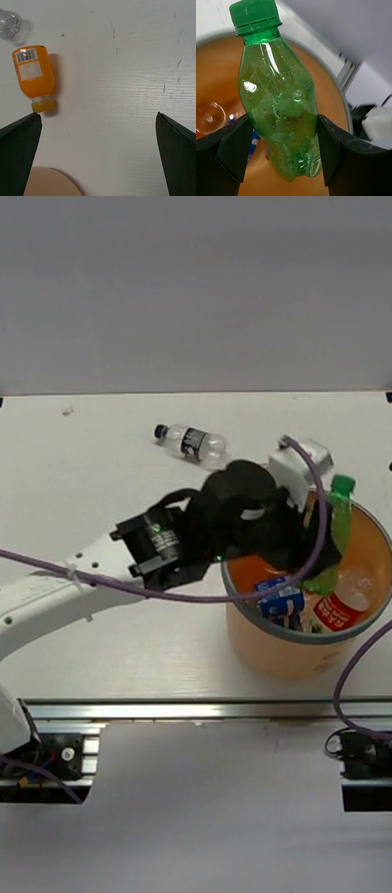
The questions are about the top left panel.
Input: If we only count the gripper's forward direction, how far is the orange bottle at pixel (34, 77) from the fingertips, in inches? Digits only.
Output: 6.9
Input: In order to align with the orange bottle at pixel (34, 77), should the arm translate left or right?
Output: left
